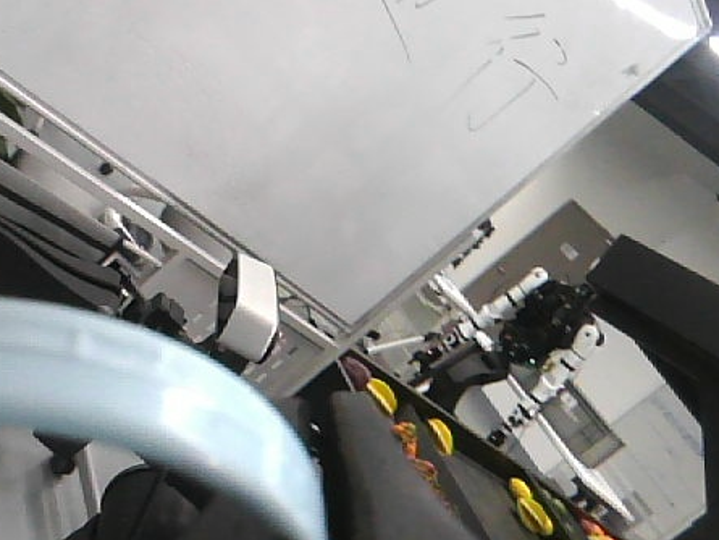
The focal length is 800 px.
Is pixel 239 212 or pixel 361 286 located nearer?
pixel 239 212

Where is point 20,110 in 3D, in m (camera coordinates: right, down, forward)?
(-0.462, -0.217, 1.058)

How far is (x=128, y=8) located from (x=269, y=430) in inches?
39.32

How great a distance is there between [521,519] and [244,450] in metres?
2.25

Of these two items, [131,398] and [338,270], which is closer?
[131,398]

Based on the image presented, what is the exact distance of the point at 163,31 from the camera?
102.6 centimetres

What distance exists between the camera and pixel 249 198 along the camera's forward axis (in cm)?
125.1

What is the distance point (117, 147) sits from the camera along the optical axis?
1096 mm

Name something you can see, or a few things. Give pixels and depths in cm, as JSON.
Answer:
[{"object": "pale blue handle", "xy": [63, 372], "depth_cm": 6.1}]

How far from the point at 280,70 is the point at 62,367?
1121mm

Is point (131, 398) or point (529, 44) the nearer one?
point (131, 398)

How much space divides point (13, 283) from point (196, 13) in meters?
0.73

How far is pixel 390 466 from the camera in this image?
0.09 meters

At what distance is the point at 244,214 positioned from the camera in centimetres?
126.6

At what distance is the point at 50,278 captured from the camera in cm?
38.6

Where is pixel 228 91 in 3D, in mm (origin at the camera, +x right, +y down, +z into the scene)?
(-187, -255, 1120)

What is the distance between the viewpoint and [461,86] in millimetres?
1299

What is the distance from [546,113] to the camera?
1.42 metres
